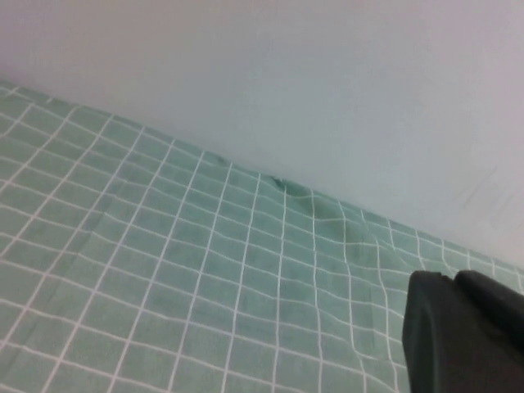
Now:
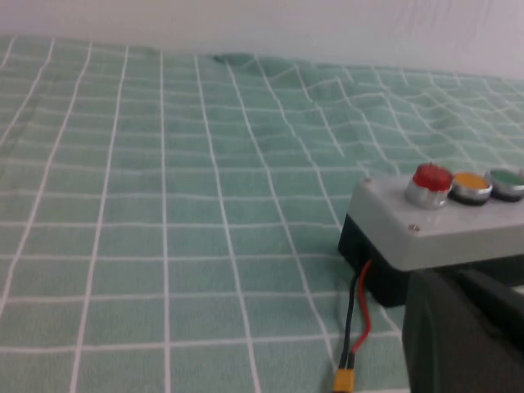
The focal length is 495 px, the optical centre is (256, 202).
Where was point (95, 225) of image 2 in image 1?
[111, 376]
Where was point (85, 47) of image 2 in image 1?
[167, 143]
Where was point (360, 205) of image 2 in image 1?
out of view
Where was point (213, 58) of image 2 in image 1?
[274, 181]
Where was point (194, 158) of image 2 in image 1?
[218, 311]
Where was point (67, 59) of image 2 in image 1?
[147, 153]
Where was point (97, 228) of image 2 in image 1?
[113, 379]
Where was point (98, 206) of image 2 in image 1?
[121, 353]
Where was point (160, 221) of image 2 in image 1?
[166, 387]
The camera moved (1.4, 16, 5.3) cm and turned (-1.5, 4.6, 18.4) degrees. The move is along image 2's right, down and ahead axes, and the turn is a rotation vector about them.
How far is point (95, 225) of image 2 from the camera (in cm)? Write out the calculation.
Match in image 1: (111, 376)
Lens distortion: small
Without the rotation = (111, 376) rotated by (1.5, -4.6, -18.4) degrees = (131, 409)
Parallax in y = 409 - 225 = 184 px
Pixels from centre = 409 - 202 = 207 px
Depth = (focal length × move down - pixels from centre × move ahead) / parallax = (495 × 16 - 207 × 5.3) / 184 = (7920 - 1097.1) / 184 = 6822.9 / 184 = 37.1 cm
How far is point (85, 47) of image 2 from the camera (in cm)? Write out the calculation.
Match in image 1: (167, 143)
Lens distortion: small
Without the rotation = (167, 143) rotated by (1.5, -4.6, -18.4) degrees = (109, 167)
Parallax in y = 167 - 47 = 120 px
Pixels from centre = 167 - 202 = -35 px
Depth = (focal length × move down - pixels from centre × move ahead) / parallax = (495 × 16 - (-35) × 5.3) / 120 = (7920 - (-185.5)) / 120 = 8105.5 / 120 = 67.5 cm
